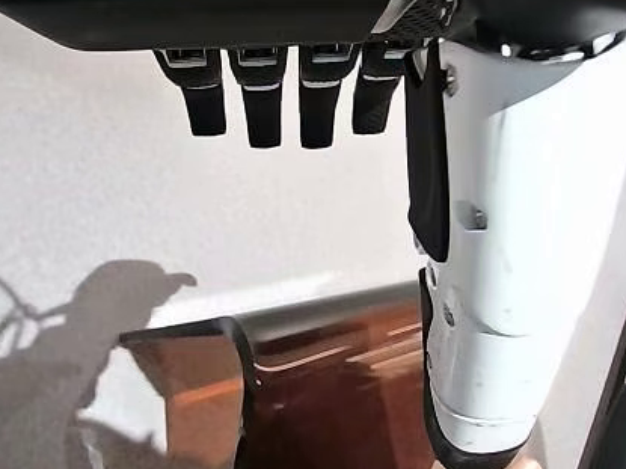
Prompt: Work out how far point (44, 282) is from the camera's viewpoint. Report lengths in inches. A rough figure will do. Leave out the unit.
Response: 21

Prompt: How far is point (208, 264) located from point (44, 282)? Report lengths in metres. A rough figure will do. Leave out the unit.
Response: 0.19

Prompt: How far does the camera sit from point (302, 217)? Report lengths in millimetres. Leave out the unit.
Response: 717

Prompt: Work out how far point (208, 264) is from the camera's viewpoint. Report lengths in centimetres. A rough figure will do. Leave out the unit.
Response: 62

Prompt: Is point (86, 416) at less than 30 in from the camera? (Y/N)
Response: Y.

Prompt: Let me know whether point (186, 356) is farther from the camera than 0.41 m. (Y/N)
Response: Y.

